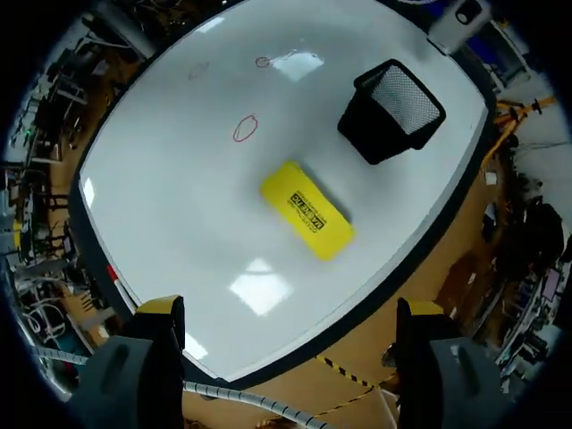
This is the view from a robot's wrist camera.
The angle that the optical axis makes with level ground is 87 deg.
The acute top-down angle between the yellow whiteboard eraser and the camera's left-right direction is 47 deg.
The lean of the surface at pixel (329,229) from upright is 89 deg.
